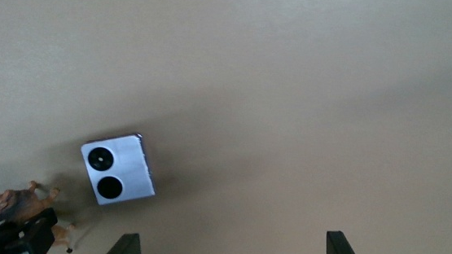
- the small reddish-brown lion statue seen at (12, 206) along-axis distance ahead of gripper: 0.186 meters
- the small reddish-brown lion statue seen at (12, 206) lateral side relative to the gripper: left
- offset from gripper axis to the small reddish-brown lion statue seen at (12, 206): left by 0.261 meters; down by 0.057 meters
